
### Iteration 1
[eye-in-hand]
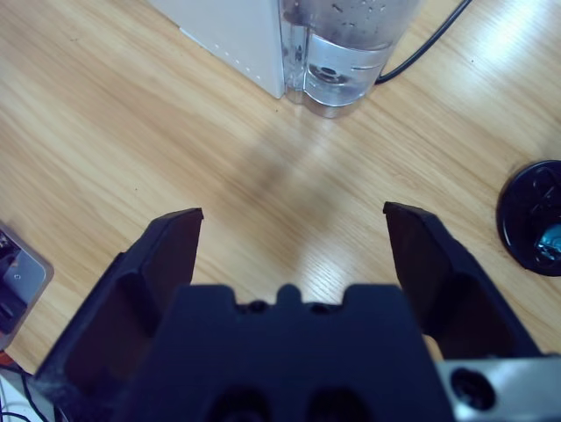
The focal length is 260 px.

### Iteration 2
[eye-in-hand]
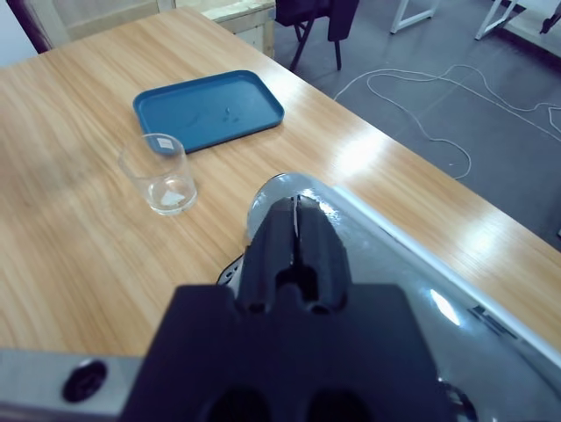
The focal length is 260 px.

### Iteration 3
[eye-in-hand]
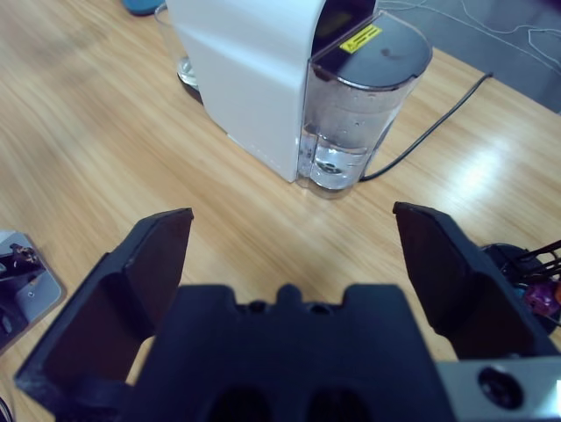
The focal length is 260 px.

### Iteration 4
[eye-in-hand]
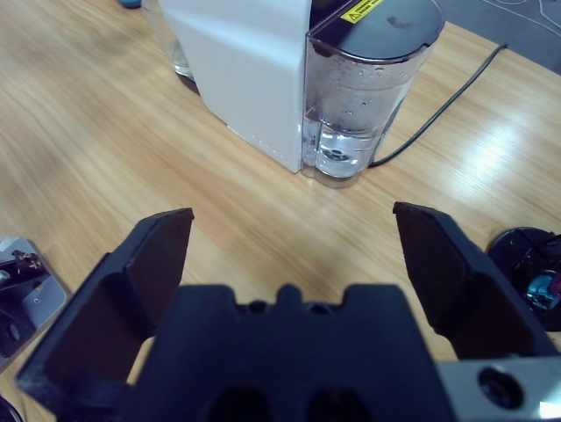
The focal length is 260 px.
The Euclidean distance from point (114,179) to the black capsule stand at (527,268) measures 0.49 meters.
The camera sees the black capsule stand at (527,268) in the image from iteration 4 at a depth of 0.27 meters.
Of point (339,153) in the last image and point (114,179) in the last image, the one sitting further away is point (114,179) in the last image.
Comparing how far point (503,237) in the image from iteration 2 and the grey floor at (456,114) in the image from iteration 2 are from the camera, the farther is the grey floor at (456,114) in the image from iteration 2.
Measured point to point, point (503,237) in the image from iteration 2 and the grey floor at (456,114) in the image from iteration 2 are 1.84 meters apart.
